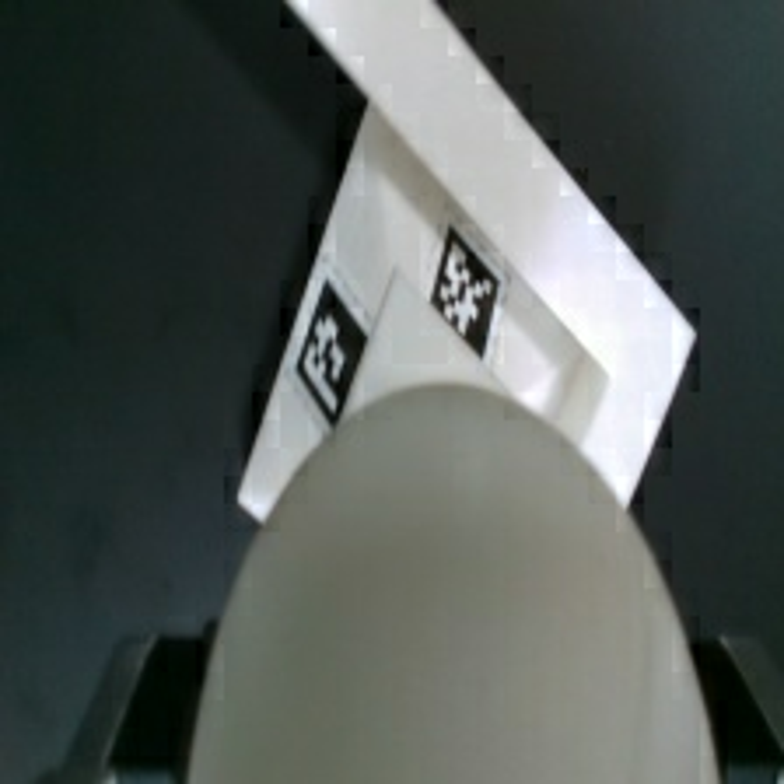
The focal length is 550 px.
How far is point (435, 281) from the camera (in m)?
0.173
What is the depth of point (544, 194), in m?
0.158
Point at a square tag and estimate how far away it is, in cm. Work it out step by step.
Position in the image: (467, 288)
Edge pixels: (434, 284), (495, 299)
Size in the image = sqrt((495 - 434)**2 + (299 - 284)**2) = 63 px
Actual size ~ 2.1 cm
Distance = focal length * actual size / size in the image = 550 * 2.1 / 63 = 18.3 cm
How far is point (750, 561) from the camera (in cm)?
21.9
